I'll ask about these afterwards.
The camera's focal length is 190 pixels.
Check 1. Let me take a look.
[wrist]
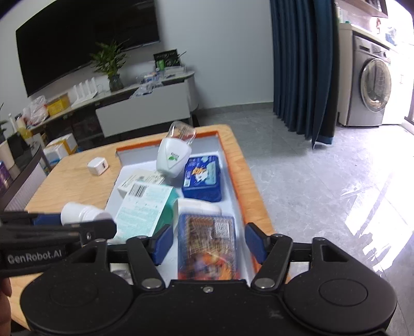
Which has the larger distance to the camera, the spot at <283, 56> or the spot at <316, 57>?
The spot at <283, 56>.
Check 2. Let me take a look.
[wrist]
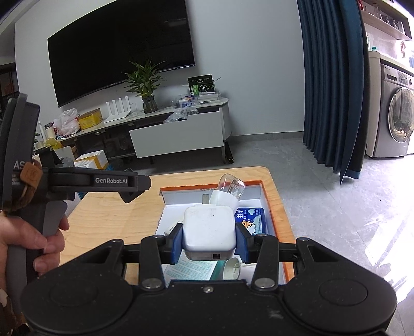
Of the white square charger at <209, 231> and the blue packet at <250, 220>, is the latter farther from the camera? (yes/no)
Yes.
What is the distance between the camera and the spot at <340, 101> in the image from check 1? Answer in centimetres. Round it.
125 centimetres.
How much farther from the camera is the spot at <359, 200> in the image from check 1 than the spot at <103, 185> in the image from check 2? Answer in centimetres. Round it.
59 centimetres.
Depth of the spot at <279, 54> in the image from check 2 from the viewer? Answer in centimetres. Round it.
125 centimetres.
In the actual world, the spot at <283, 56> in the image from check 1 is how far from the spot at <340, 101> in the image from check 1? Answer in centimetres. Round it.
63 centimetres.
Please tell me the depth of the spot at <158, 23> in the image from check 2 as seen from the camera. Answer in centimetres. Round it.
108 centimetres.
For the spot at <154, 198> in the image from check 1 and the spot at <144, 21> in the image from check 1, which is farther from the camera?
The spot at <144, 21> in the image from check 1.
